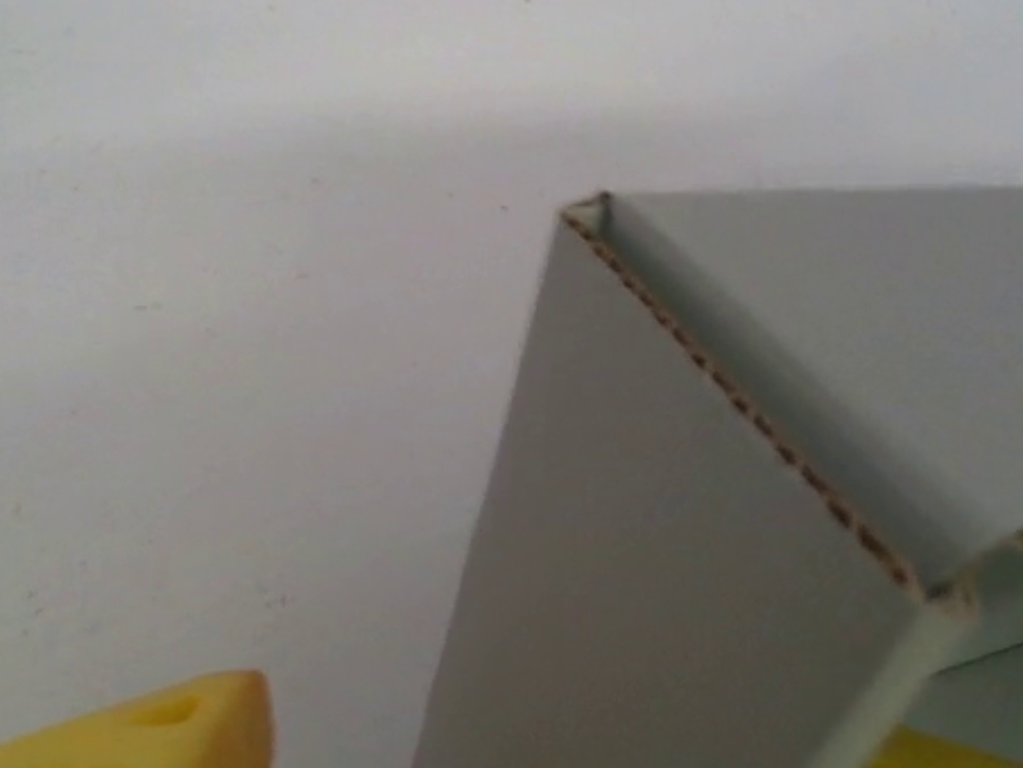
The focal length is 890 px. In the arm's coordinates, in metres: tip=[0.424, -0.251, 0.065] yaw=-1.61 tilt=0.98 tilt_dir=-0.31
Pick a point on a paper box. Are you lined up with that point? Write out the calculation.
Paper box: at (686, 592)
Spot straight below the gripper: (447, 716)
Gap right in the image ≈ 0.000 m
Gap up in the image ≈ 0.004 m
Image right, in the arm's axes = (cos(yaw), sin(yaw)) = (cos(-1.61), sin(-1.61)) = (-0.039, -0.999)
Image up, in the arm's axes = (-sin(yaw), cos(yaw)) = (0.999, -0.039)
Move = gap right * image right + gap up * image up = 0.000 * (-0.039, -0.999) + 0.004 * (0.999, -0.039) = (0.004, 0.000) m
Goal = tip + move = (0.424, -0.251) + (0.004, 0.000) = (0.428, -0.251) m
Distance to move = sqrt(0.004^2 + 0.000^2) = 0.004 m
Lined up (within 0.02 m)? 0.004 < 0.02, so yes
